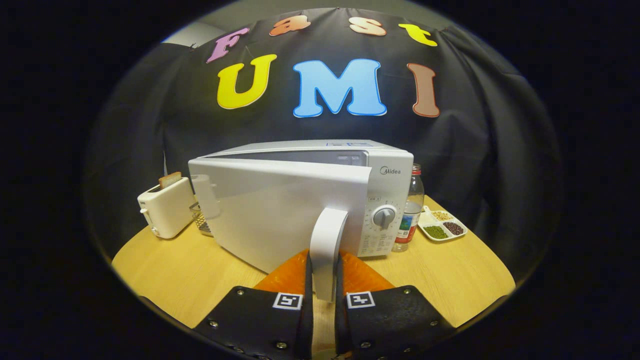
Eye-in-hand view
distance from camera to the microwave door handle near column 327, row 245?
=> 11.1 cm
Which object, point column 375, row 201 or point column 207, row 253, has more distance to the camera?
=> Point column 207, row 253
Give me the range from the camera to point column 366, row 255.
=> 29.5 cm
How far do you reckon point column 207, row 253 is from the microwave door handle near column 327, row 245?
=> 37.8 cm
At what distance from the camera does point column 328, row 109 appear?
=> 53.7 cm
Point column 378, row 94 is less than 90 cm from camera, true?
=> Yes
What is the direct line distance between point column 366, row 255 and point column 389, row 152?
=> 22.9 cm
